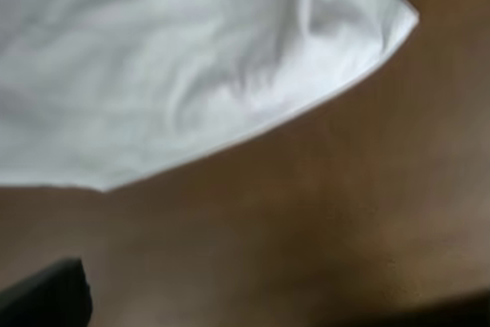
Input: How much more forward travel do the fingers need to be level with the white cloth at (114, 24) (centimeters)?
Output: Around 27.0 centimeters
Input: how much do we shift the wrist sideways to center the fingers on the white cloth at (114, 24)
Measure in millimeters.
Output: Left 141 millimeters
